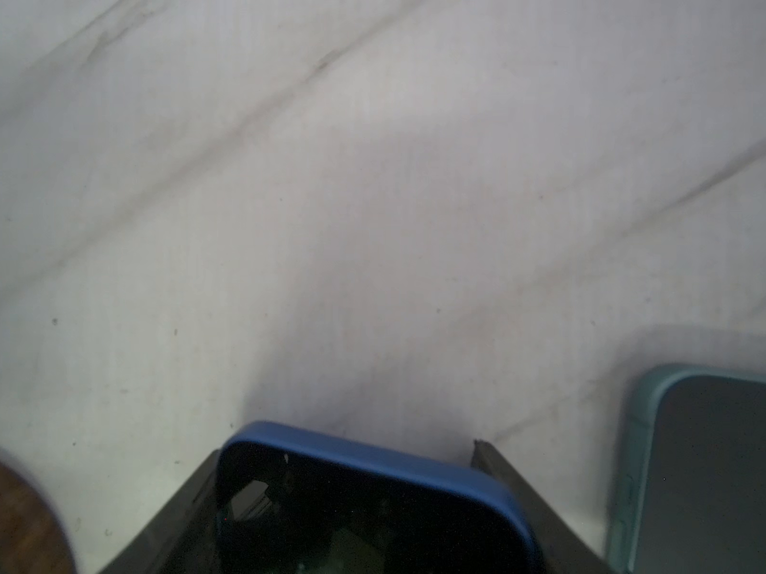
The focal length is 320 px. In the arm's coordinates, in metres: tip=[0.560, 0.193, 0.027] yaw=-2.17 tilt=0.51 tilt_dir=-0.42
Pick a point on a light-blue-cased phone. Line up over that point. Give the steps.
Light-blue-cased phone: pixel (715, 478)
Going straight down, the gripper lands at: (352, 456)
Offset right in the picture ≈ 0.097 m
Offset up in the picture ≈ 0.002 m
Picture right, in the arm's axes = (cos(yaw), sin(yaw)) = (cos(-2.17), sin(-2.17)) = (-0.564, -0.826)
Picture up, in the arm's axes = (-sin(yaw), cos(yaw)) = (0.826, -0.564)
Move = offset right * picture right + offset up * picture up = 0.097 * (-0.564, -0.826) + 0.002 * (0.826, -0.564) = (-0.053, -0.081) m
Target = tip + move = (0.560, 0.193) + (-0.053, -0.081) = (0.507, 0.112) m
Length of the move = sqrt((-0.053)^2 + (-0.081)^2) = 0.097 m
Lined up already (within 0.02 m)? 0.097 >= 0.02, so no
